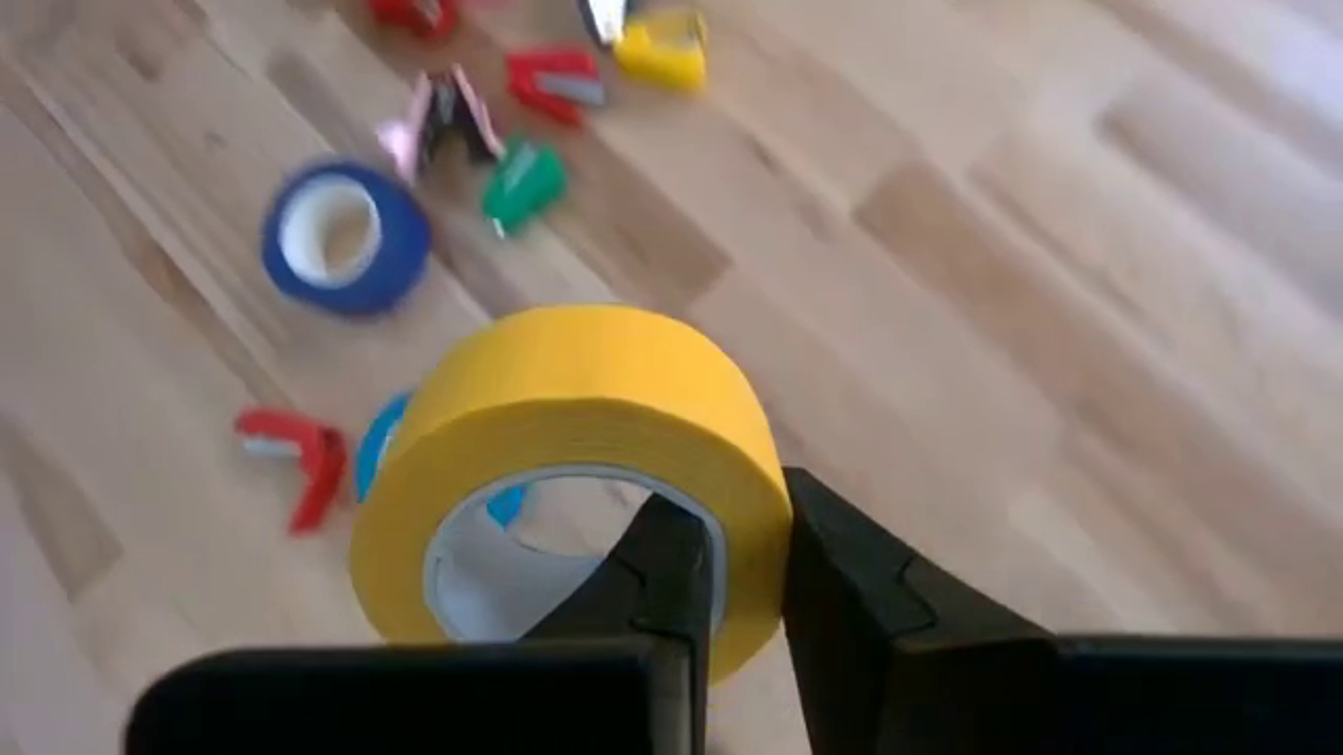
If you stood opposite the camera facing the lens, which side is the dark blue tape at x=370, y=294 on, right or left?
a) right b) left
a)
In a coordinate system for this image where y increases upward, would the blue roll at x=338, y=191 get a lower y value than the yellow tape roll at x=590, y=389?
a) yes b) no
b)
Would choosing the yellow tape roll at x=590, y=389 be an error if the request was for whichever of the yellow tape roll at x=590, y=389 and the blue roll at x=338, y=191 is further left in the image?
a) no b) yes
b)
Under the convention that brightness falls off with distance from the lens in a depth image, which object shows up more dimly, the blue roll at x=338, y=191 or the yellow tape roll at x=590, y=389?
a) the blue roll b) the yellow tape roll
a)
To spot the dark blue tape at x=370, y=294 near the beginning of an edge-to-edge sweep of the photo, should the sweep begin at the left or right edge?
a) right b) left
b)
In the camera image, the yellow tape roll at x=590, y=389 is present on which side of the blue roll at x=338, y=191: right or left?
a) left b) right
b)
